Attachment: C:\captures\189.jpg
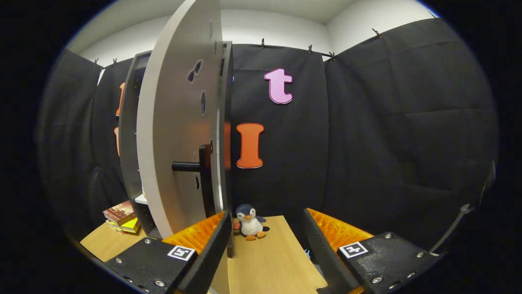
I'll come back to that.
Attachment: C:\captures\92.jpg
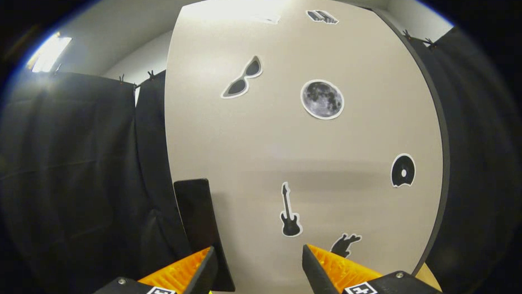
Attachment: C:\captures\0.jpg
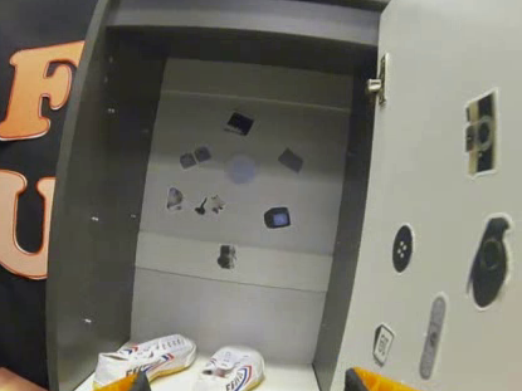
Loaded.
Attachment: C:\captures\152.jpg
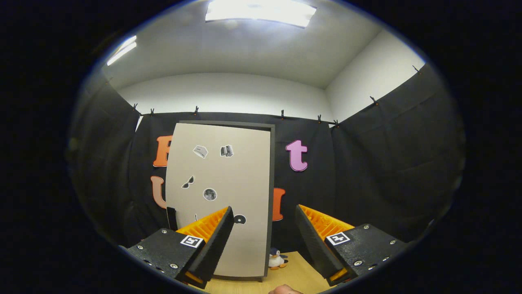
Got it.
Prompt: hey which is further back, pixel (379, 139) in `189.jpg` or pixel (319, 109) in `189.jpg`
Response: Probably pixel (319, 109) in `189.jpg`.

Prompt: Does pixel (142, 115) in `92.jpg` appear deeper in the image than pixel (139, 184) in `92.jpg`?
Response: Yep.

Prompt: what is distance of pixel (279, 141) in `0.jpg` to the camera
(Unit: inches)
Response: The depth is 28.1in.

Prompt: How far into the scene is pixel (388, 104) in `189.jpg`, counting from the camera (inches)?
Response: Pixel (388, 104) in `189.jpg` sits about 27.4in away.

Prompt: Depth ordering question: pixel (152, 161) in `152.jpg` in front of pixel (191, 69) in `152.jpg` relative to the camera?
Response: Yep.

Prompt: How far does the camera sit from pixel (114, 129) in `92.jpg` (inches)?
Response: Pixel (114, 129) in `92.jpg` sits about 31.3in away.

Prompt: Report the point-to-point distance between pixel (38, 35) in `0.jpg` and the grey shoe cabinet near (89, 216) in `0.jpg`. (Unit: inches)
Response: Roughly 35.1in in a straight line.

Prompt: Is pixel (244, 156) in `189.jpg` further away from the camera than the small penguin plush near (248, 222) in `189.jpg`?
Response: Yep.

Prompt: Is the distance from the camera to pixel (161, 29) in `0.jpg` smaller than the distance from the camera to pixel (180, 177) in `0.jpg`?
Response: Yep.

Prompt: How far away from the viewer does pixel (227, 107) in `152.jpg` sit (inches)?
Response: Around 62.8in.

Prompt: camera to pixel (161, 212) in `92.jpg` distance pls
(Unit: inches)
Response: 35.6in.

